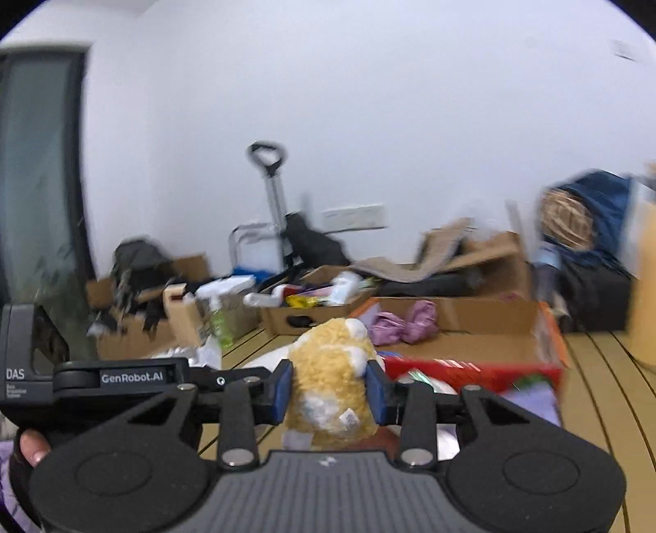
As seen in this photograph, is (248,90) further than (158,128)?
No

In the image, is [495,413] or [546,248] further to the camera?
[546,248]

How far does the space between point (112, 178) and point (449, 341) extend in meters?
2.057

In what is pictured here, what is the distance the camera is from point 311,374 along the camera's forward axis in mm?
131

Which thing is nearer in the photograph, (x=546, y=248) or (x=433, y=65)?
(x=546, y=248)

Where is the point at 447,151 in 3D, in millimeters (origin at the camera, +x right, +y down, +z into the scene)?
(412, -511, 932)

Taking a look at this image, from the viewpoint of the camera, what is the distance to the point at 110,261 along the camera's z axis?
1541mm

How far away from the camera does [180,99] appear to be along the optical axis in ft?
4.362

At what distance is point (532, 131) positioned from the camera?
30.16 inches

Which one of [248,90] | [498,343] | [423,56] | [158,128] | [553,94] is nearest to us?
[498,343]

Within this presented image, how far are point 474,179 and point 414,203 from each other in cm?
24.1

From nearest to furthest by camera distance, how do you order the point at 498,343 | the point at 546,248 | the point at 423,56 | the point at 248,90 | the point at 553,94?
1. the point at 498,343
2. the point at 546,248
3. the point at 553,94
4. the point at 423,56
5. the point at 248,90

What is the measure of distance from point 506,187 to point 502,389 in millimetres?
856

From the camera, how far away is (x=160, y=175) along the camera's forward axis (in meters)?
1.538

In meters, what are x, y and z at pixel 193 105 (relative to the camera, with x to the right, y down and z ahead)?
(-0.742, -1.040, 1.305)

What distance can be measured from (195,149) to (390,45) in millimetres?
1100

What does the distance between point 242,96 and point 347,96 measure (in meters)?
0.539

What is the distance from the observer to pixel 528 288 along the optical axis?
0.603 metres

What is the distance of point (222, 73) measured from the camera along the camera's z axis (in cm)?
118.3

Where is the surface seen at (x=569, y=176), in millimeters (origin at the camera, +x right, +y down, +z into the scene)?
(828, -413, 752)

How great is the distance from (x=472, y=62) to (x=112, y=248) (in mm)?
2103

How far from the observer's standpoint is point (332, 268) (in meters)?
0.910

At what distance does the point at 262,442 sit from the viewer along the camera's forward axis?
33.4 cm
